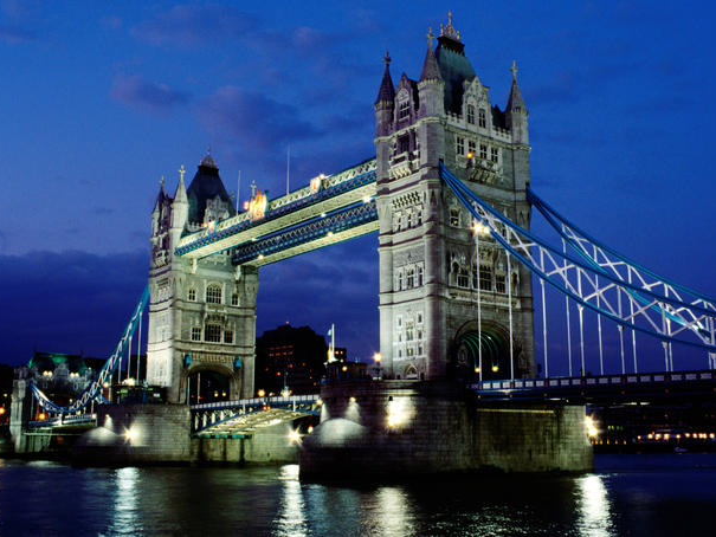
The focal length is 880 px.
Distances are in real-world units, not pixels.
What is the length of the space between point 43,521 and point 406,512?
51.4 feet

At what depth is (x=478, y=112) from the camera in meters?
65.2

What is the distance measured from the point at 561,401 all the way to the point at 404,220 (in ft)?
56.4

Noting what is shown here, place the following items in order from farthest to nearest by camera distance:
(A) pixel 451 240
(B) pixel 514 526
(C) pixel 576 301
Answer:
(A) pixel 451 240, (C) pixel 576 301, (B) pixel 514 526

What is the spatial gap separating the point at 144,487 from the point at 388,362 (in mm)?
18529

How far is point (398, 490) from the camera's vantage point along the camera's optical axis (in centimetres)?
4690

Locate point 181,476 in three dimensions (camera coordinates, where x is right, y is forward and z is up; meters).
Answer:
(-13.16, 65.97, -15.51)

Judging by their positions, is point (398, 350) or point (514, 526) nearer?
point (514, 526)

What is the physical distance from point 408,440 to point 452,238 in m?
15.9

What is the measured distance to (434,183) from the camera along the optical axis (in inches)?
2398

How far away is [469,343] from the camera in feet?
212

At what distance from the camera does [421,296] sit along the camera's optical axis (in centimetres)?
6067

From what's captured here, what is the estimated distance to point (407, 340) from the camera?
2425 inches

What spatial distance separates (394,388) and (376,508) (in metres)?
15.1

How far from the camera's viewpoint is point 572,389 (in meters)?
50.3

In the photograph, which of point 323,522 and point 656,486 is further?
point 656,486

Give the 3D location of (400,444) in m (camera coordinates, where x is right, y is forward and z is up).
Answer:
(2.57, 52.87, -10.57)

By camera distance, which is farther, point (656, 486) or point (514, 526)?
point (656, 486)

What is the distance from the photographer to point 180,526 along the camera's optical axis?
1360 inches

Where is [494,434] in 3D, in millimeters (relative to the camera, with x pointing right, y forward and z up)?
(8862, 57083, -10823)

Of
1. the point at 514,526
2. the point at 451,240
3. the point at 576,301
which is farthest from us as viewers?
the point at 451,240

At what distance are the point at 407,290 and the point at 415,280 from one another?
3.38 ft

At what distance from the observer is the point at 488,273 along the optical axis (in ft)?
212
